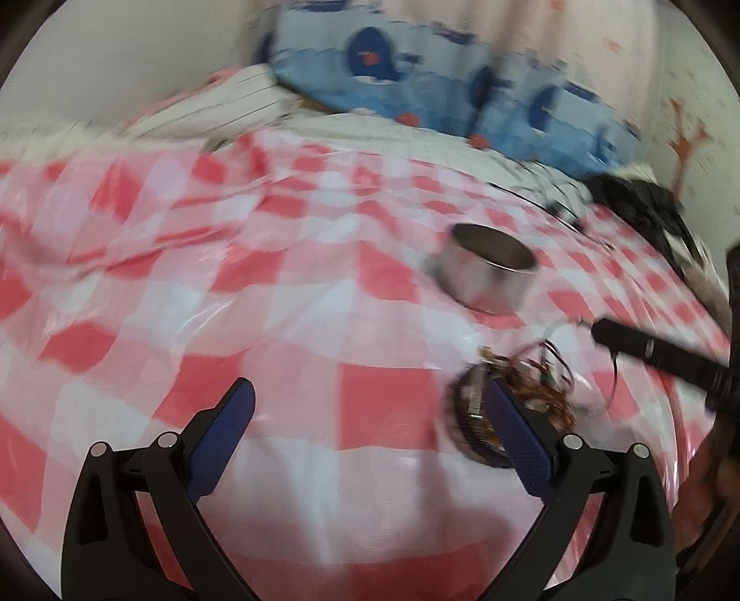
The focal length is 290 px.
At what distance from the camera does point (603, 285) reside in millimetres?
307

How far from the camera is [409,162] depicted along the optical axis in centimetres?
53.1

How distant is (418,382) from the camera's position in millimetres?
159

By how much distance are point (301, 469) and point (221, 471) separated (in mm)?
44

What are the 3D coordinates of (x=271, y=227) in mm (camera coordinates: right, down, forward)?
(-88, -68, 244)

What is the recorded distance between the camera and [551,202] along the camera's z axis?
2.152 ft

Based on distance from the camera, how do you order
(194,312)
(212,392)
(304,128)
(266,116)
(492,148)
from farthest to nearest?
(492,148) → (304,128) → (266,116) → (194,312) → (212,392)

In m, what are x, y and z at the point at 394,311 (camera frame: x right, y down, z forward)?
(0.018, 0.007, 0.196)

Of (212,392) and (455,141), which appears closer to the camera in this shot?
(212,392)

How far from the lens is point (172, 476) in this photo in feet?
0.158

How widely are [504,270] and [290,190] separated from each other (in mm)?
271

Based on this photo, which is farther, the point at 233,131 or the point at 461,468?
the point at 233,131

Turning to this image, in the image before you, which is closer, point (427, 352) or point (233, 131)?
point (427, 352)

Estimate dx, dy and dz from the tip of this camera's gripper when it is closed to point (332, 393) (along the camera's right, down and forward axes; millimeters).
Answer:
(-18, 13, 13)

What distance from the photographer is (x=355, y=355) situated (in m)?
0.165

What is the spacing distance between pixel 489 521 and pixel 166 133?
66.5 cm

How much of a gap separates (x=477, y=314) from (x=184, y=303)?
23.5cm

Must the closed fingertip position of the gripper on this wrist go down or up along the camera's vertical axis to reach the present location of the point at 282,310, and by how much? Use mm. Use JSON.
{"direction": "up", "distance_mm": 29}

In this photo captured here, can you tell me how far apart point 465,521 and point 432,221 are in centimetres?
33.6

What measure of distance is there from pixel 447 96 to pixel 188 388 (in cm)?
117.6

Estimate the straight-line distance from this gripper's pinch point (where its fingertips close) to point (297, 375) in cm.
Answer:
4.0

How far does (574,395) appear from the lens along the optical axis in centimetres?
17.4

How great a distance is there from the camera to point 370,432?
0.429ft

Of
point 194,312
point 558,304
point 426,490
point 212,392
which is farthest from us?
point 558,304

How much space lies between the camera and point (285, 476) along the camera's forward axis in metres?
0.104

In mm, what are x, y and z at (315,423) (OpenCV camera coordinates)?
(-26, 59, 128)

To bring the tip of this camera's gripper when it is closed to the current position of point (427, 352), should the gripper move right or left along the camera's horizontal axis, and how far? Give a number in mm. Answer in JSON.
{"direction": "right", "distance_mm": 38}
